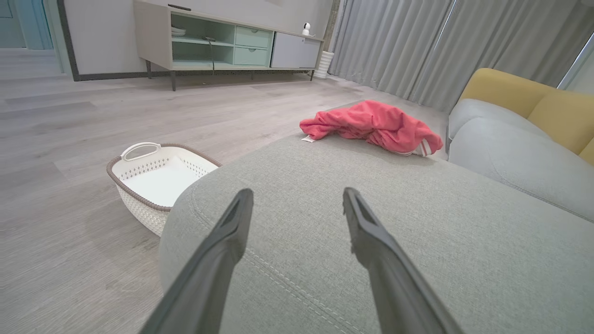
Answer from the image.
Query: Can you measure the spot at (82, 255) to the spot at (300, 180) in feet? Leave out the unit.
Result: 1.9
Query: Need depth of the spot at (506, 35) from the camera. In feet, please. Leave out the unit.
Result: 8.6
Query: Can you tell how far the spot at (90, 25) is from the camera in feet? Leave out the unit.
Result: 4.3
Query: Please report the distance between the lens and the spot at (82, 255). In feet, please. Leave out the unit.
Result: 1.7
